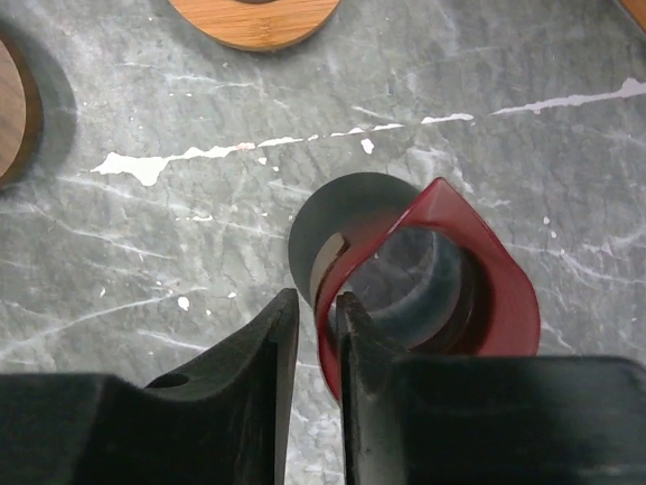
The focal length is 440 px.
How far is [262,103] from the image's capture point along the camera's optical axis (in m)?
0.24

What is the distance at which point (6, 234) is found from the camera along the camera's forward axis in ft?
0.81

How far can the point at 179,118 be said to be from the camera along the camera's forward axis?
242mm

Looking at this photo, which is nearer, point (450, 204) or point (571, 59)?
point (450, 204)

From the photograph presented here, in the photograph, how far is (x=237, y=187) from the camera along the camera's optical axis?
9.93 inches

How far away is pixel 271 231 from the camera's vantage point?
0.848 feet

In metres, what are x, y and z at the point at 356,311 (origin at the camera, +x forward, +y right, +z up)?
(0.119, 0.009, -0.019)

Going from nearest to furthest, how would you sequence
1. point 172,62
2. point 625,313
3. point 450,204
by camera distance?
point 450,204, point 172,62, point 625,313

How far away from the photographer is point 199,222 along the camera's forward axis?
0.26 m

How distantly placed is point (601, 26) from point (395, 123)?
0.13 metres

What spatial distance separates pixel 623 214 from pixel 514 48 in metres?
0.13

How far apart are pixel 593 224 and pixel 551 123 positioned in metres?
0.07

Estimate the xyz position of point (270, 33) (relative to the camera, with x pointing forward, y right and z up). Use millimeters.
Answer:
(214, -26, 102)

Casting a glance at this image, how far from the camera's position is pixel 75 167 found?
0.24m

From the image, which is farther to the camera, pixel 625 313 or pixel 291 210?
pixel 625 313

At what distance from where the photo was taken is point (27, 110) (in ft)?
0.70

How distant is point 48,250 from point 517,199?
0.28 meters

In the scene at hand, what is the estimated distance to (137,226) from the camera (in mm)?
253

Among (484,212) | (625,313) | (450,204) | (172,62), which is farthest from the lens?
(625,313)

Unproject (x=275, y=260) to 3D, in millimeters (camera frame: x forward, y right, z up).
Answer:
(262, -28, -11)

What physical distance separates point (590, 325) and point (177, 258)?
0.880 ft

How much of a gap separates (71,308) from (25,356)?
4.2 cm

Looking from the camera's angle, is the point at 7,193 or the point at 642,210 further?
the point at 642,210
